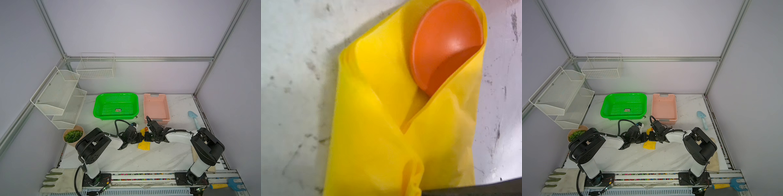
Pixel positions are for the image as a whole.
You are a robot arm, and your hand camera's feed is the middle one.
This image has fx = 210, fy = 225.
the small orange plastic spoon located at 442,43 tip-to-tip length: 0.047 m.
